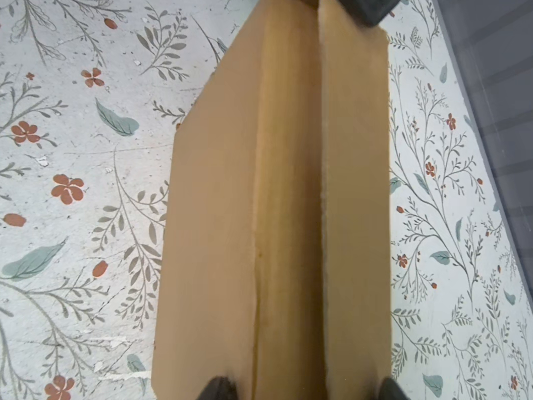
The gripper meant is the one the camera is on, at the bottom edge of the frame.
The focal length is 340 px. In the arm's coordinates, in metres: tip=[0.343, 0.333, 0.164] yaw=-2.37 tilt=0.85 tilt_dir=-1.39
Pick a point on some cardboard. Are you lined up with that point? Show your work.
Cardboard: pixel (272, 309)
Where the gripper would land if it went straight down: (299, 396)
Gap right in the image: about -0.009 m
Gap up in the image: about 0.023 m
Image right, in the arm's axes = (cos(yaw), sin(yaw)) = (cos(-2.37), sin(-2.37)) = (-0.717, -0.697)
Image up, in the arm's axes = (-sin(yaw), cos(yaw)) = (0.697, -0.717)
Move = gap right * image right + gap up * image up = -0.009 * (-0.717, -0.697) + 0.023 * (0.697, -0.717) = (0.022, -0.010) m
Goal = tip + move = (0.343, 0.333) + (0.022, -0.010) = (0.365, 0.323) m
Distance to move = sqrt(0.022^2 + (-0.010)^2) = 0.024 m
Lined up (within 0.02 m)? 0.024 >= 0.02, so no
